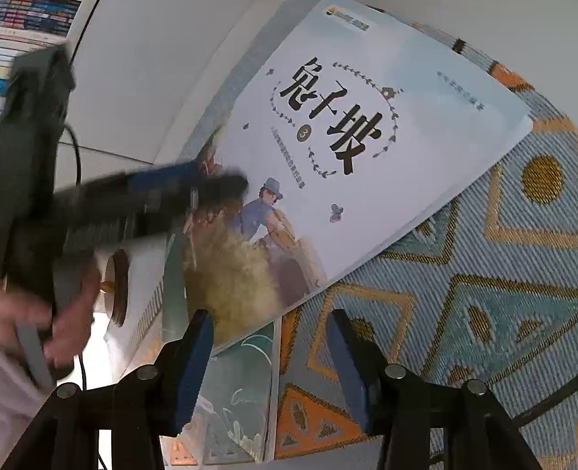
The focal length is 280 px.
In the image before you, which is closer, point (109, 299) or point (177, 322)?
point (177, 322)

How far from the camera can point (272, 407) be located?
143 mm

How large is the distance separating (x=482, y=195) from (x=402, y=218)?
35 mm

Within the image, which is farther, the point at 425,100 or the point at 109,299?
the point at 109,299

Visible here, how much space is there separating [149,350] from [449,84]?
14.83 inches

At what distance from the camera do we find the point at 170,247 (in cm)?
26.9

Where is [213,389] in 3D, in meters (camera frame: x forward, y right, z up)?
(0.189, -0.056, -0.118)

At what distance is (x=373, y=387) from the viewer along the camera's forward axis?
7.1cm

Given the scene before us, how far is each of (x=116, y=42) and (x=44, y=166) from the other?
26.2 centimetres

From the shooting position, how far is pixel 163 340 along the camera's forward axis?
0.869 feet

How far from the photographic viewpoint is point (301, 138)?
15.6cm

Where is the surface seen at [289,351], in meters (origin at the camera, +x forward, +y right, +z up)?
(0.141, 0.001, -0.061)

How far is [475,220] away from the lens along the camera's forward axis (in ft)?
0.287

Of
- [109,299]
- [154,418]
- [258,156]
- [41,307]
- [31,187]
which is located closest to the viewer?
[154,418]

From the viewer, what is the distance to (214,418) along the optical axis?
183 mm

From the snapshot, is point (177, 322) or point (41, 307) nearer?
point (41, 307)

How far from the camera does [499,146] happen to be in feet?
0.267

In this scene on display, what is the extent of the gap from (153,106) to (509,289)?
1.322 feet

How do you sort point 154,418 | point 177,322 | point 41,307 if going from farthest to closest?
point 177,322 → point 41,307 → point 154,418

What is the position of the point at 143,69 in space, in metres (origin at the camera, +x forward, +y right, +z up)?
(0.277, -0.176, 0.208)

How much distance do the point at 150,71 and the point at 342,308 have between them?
0.346 metres

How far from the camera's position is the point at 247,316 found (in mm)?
169
